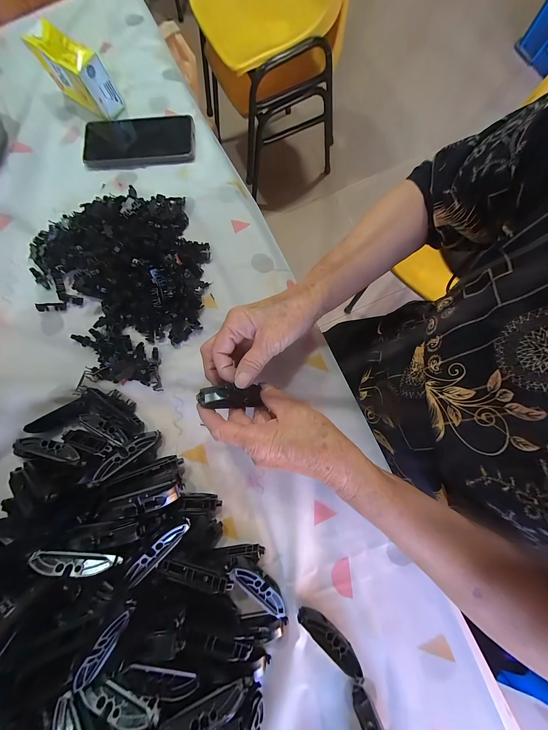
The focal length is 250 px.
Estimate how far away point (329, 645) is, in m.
0.248
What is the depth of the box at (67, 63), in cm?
37.6
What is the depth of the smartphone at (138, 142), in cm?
38.7
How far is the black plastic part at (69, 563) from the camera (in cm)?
24.1
